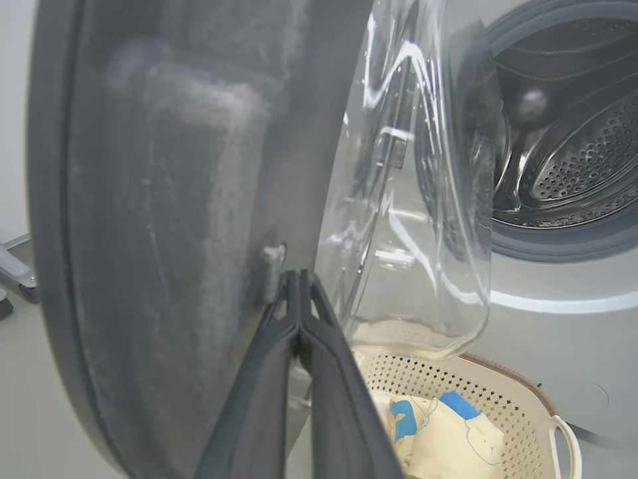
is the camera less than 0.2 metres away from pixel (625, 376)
no
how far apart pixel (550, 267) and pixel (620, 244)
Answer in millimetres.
83 millimetres
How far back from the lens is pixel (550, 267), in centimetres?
48.1 centimetres
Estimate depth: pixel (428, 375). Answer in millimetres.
567 millimetres
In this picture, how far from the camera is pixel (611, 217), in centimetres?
42.6 centimetres
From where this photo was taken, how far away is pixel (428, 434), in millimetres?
460 millimetres
